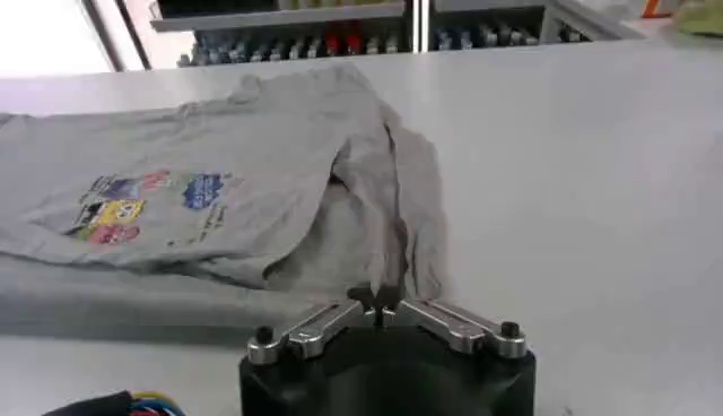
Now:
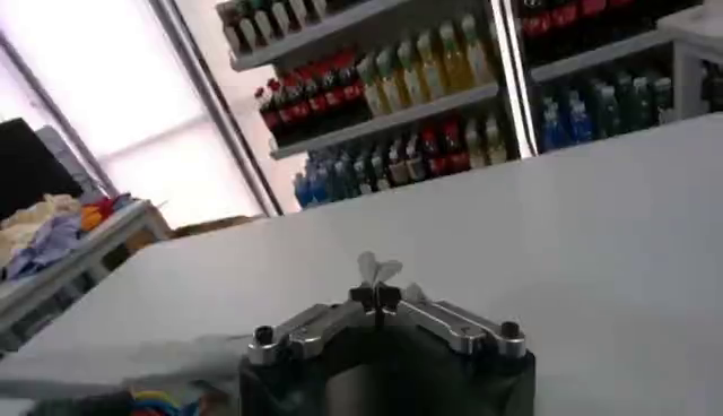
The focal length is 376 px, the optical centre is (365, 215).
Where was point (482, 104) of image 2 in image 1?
[388, 23]
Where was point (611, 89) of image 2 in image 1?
[495, 36]
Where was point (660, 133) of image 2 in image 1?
[525, 51]
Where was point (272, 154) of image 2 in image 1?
[154, 23]
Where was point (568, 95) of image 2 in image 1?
[461, 34]
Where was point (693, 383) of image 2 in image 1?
[514, 178]
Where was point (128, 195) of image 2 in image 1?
out of view
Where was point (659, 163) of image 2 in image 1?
[521, 68]
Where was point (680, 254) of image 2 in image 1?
[522, 118]
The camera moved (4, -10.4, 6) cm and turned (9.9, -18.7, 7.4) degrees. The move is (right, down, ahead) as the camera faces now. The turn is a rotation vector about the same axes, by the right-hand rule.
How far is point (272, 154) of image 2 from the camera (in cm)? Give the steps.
Same point in image 1: (154, 23)
Lens distortion: small
With the camera's turn undone = (154, 23) rotated by (-9.9, 18.7, -7.4) degrees = (287, 132)
Shift in y = 132 − 154 = -22 px
Pixels from centre = 132 − 215 = -83 px
Depth = (focal length × move down − pixels from centre × move ahead) ÷ shift = (376 × (-10.4) − (-83) × 6) ÷ (-22) = (-3910.4 − (-498)) ÷ (-22) = -3412.4 ÷ (-22) = 155.1 cm
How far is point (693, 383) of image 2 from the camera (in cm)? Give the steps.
Same point in image 1: (514, 178)
Lens distortion: small
With the camera's turn undone = (514, 178) rotated by (-9.9, 18.7, -7.4) degrees = (678, 211)
Shift in y = 211 − 383 = -172 px
Pixels from centre = 211 − 215 = -4 px
Depth = (focal length × move down − pixels from centre × move ahead) ÷ shift = (376 × (-10.4) − (-4) × 6) ÷ (-172) = (-3910.4 − (-24)) ÷ (-172) = -3886.4 ÷ (-172) = 22.6 cm
